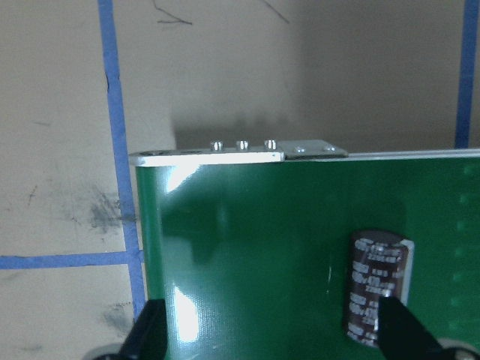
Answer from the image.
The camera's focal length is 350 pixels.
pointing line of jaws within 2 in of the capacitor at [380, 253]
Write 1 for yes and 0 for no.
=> 0
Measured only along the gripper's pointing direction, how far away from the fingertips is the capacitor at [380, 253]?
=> 1.2 in
